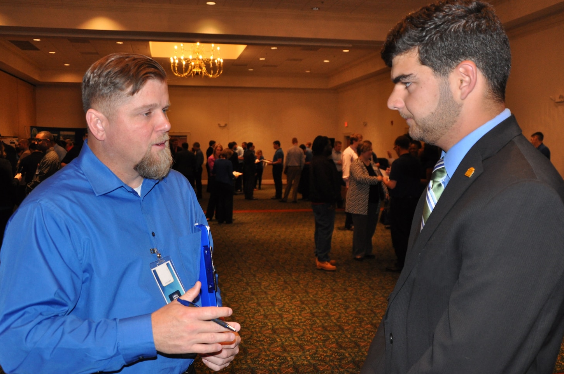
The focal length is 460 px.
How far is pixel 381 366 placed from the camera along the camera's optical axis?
132 centimetres

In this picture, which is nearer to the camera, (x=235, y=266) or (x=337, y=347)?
(x=337, y=347)

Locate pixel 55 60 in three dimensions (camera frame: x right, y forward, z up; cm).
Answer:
(-772, 1568, 433)

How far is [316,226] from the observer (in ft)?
19.7

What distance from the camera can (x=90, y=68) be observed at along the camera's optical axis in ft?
4.63

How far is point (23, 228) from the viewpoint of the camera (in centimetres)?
117

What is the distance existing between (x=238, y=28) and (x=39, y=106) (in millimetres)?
11934

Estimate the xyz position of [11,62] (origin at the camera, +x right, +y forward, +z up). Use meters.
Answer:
(-8.20, 13.96, 3.78)

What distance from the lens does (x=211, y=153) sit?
51.6ft

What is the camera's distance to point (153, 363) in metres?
1.35

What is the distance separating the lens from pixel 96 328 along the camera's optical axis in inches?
44.8

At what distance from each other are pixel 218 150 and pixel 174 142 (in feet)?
11.9

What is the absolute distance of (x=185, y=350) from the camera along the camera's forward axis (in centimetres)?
113

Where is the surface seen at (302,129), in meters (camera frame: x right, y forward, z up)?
(0.90, 20.67, 2.58)

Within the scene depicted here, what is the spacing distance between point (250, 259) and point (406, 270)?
18.1 ft

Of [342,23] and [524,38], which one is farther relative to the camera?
[342,23]

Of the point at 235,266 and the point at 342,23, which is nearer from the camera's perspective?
the point at 235,266

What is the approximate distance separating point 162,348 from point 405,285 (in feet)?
2.11

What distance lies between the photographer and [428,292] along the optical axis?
1.13 metres

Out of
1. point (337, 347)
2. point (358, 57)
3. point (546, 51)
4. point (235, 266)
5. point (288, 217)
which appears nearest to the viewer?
point (337, 347)

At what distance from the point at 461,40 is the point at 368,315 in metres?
3.66

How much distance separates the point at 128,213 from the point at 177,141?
1497cm

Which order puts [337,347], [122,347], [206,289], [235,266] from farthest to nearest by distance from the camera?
[235,266], [337,347], [206,289], [122,347]
